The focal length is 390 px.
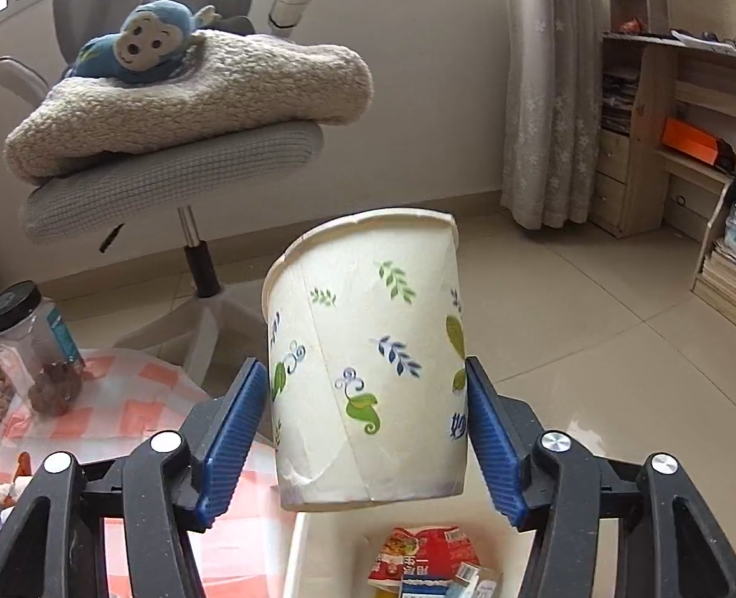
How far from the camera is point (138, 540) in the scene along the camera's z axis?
0.048 m

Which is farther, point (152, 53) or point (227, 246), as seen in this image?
point (227, 246)

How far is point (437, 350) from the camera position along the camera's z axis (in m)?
0.100

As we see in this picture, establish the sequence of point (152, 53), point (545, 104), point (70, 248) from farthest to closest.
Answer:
point (70, 248)
point (545, 104)
point (152, 53)

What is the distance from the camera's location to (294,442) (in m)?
0.097

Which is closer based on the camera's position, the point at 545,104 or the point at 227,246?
the point at 545,104

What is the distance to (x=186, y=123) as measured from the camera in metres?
0.408

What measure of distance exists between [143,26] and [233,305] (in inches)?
22.08

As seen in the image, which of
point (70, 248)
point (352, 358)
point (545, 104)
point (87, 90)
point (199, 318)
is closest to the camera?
point (352, 358)

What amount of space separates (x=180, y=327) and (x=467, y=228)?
0.978 metres

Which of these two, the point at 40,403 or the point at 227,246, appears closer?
the point at 40,403

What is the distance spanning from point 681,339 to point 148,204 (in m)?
1.120

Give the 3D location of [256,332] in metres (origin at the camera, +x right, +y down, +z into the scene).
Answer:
(-0.228, 0.071, 0.779)

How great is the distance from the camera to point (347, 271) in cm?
10.2

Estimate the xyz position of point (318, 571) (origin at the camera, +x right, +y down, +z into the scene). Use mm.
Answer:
(-45, 255, 299)

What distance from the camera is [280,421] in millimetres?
104

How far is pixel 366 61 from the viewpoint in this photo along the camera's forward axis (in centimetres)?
105.1

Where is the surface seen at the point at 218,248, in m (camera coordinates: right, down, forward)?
(-0.503, -0.164, 1.240)

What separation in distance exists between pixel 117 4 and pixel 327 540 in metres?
1.122

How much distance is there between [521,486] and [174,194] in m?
0.478

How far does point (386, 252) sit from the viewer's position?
10.2cm

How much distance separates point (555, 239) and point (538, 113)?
43.5 cm

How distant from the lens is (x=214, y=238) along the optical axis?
122.7cm
